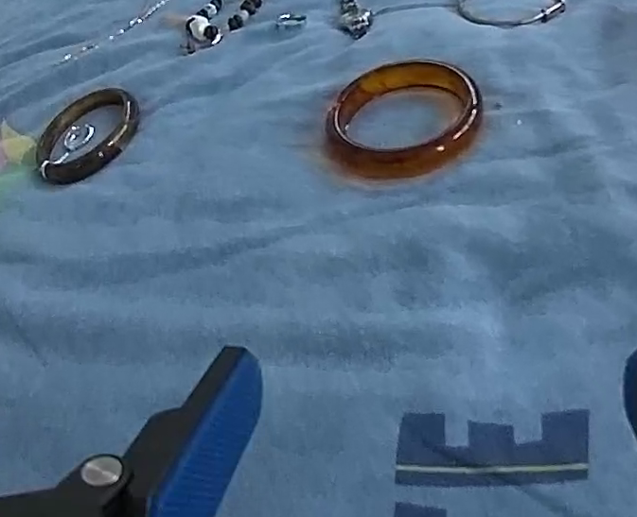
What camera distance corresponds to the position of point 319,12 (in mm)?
374

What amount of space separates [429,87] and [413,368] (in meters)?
0.16

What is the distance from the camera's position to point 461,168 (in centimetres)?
24.5

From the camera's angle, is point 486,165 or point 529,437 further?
point 486,165

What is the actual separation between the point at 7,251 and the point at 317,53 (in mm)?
218

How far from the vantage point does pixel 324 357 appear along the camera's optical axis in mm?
208

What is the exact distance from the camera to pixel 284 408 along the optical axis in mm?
200

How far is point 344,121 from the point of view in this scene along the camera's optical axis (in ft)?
0.93

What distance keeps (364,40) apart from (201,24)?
0.13 meters

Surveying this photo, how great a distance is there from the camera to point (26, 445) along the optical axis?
21.6 centimetres

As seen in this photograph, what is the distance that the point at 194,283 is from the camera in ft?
0.81

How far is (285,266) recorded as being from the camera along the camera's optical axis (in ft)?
0.79

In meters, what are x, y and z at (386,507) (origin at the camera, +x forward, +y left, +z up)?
(0.170, -0.018, -0.078)

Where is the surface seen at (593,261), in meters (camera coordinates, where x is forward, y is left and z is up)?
(0.200, -0.102, -0.002)

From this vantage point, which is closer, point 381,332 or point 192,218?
point 381,332

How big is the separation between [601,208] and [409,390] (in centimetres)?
10.6

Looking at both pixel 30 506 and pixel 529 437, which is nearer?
pixel 30 506
